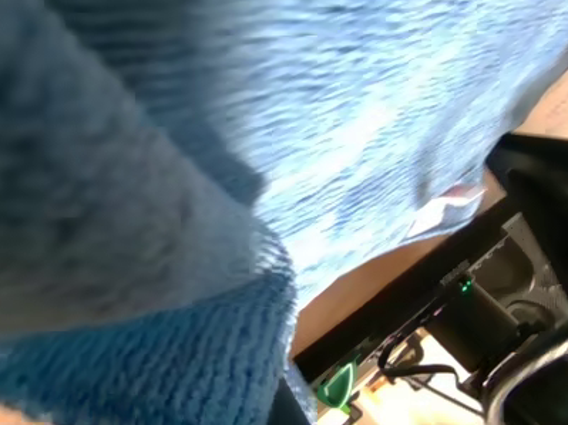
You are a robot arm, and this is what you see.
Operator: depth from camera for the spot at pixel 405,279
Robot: Around 39.4 centimetres.
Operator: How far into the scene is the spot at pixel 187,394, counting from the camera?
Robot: That's 6.9 centimetres.
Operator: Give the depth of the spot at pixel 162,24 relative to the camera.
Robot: Roughly 6.0 centimetres.
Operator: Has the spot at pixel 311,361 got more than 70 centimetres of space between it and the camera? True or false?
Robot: false
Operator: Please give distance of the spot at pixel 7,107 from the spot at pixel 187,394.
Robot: Somewhere around 4.7 centimetres.
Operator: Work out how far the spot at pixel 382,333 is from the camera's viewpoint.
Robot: Close to 36.9 centimetres.
